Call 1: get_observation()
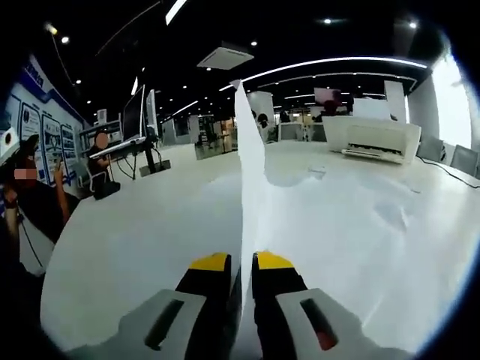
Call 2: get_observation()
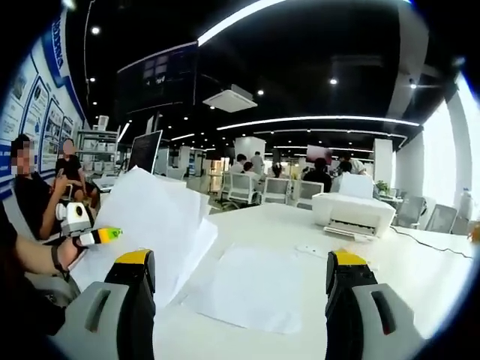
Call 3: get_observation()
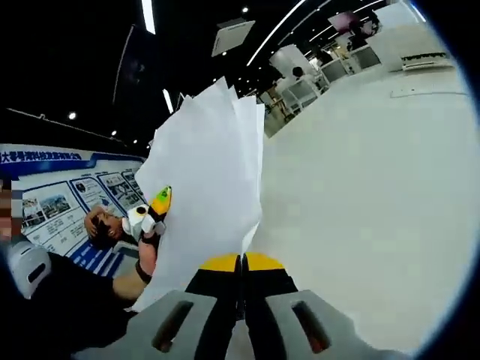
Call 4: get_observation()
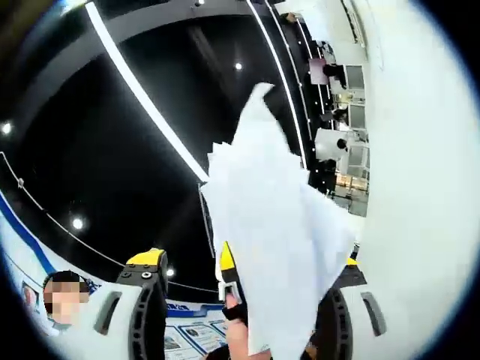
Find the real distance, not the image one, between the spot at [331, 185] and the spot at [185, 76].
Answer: Straight line: 481.9 centimeters.
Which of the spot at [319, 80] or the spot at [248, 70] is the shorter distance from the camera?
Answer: The spot at [319, 80] is closest.
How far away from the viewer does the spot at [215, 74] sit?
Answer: Around 229.8 centimeters.
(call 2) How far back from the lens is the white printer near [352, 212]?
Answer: 57.4 centimeters from the camera.
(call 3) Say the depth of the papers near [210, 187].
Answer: Roughly 20.1 centimeters.
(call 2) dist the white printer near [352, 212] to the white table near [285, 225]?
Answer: They're about 32.8 centimeters apart.
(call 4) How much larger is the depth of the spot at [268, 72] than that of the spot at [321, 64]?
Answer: 112.0 centimeters, approximately.
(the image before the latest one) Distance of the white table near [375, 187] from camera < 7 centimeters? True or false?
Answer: False.
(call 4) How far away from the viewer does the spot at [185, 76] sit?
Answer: Its depth is about 194.1 centimeters.
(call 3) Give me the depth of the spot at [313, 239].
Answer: Estimated at 12.6 centimeters.
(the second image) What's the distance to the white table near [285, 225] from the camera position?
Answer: 68.7 centimeters or so.
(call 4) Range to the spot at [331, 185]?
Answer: Roughly 443.2 centimeters from the viewpoint.
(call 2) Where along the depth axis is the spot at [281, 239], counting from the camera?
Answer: It's roughly 53.1 centimeters from the lens.
